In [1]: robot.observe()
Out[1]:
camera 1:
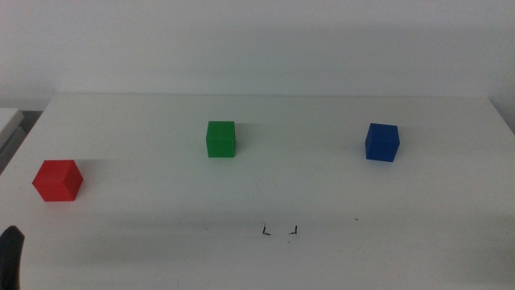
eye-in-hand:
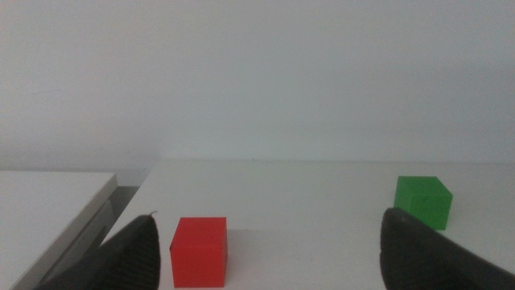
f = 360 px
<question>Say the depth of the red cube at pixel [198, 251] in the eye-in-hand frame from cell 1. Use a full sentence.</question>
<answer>The camera sees the red cube at pixel [198, 251] in the eye-in-hand frame from cell 1 at a depth of 34.6 cm.</answer>
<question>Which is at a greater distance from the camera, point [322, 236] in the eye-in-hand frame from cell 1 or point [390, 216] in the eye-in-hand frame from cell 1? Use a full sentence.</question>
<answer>Of the two, point [322, 236] in the eye-in-hand frame from cell 1 and point [390, 216] in the eye-in-hand frame from cell 1, the farther is point [322, 236] in the eye-in-hand frame from cell 1.</answer>
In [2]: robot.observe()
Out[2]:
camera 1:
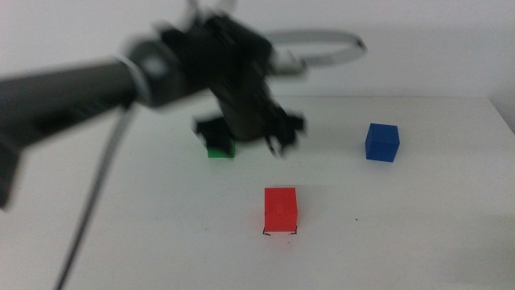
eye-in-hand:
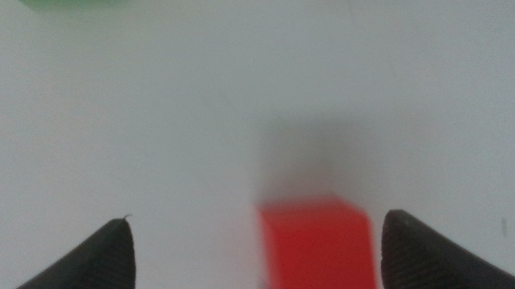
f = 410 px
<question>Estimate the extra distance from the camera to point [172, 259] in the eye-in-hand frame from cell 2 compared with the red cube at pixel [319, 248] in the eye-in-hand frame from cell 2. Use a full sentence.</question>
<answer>Point [172, 259] in the eye-in-hand frame from cell 2 is farther from the camera than the red cube at pixel [319, 248] in the eye-in-hand frame from cell 2 by 4.4 cm.</answer>
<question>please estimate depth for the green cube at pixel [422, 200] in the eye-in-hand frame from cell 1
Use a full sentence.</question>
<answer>The green cube at pixel [422, 200] in the eye-in-hand frame from cell 1 appears at a camera distance of 44.1 cm.</answer>
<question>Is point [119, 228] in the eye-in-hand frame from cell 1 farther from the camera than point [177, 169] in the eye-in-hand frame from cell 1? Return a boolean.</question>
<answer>false</answer>
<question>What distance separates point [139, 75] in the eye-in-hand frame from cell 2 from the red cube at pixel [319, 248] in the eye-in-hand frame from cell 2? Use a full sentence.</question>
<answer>The 3D distance between point [139, 75] in the eye-in-hand frame from cell 2 and the red cube at pixel [319, 248] in the eye-in-hand frame from cell 2 comes to 13.9 cm.</answer>
